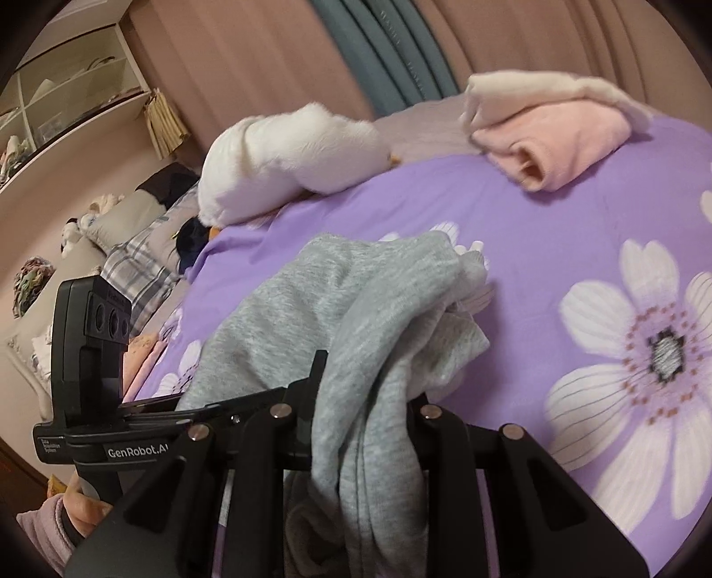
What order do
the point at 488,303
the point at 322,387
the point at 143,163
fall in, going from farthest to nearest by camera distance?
the point at 143,163 → the point at 488,303 → the point at 322,387

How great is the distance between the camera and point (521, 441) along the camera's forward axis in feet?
0.210

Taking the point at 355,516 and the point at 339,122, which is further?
the point at 339,122

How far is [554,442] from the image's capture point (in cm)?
11.8

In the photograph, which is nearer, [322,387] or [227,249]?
[322,387]

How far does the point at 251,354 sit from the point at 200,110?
1.627m

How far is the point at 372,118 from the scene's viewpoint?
3.316 ft

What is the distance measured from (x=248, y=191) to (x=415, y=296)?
443mm

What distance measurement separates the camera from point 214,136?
3.994ft

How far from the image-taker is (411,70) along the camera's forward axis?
787mm

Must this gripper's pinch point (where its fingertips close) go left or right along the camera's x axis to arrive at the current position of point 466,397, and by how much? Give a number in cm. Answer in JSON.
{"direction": "right", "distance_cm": 7.8}

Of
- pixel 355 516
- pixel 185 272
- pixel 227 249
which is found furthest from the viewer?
pixel 185 272

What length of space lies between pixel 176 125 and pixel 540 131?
1624 mm

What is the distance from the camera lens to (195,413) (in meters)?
0.108

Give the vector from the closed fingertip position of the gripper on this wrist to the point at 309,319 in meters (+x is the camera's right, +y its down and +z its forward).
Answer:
(-0.032, -0.018, 0.043)

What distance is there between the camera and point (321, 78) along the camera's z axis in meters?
0.915

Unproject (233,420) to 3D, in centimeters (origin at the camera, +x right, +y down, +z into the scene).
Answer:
(-6.3, 6.7, 11.8)

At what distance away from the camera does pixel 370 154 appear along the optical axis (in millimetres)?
394

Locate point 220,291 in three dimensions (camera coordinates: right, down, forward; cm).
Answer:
(-28.2, 0.2, 51.5)

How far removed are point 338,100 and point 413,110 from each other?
0.387m

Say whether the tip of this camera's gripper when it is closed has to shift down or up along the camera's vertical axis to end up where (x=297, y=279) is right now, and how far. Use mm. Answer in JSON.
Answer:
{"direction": "up", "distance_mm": 44}

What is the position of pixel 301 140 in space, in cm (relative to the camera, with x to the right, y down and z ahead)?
(-7.8, -21.2, 33.8)

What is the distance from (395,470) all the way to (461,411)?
4.81 inches

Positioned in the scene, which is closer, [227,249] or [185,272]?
[227,249]

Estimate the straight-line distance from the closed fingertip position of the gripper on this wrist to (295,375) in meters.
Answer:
0.046

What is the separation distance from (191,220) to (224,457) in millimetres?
767

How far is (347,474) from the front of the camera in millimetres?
71
